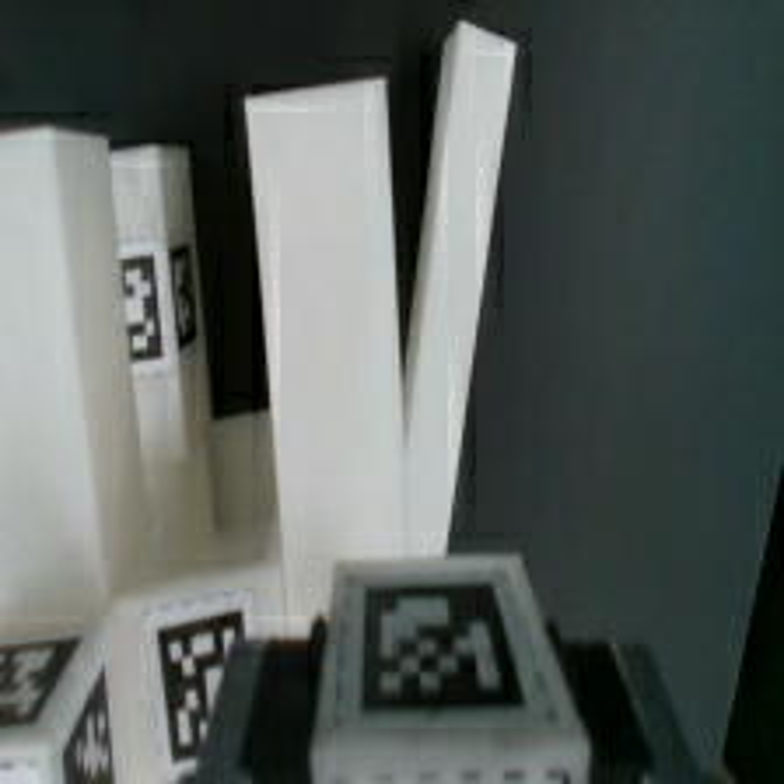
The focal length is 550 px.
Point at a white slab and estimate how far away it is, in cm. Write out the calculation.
Pixel: (477, 68)
Edges: (419, 286), (482, 294)
Span in the image = √((482 − 419)² + (294 − 286)²) = 64 px
Real span ≈ 2.2 cm
Depth = focal length × real span ÷ span in the image = 550 × 2.2 ÷ 64 = 18.9 cm
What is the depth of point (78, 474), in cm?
12.0
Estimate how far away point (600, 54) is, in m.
0.23
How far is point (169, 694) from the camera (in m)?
0.13
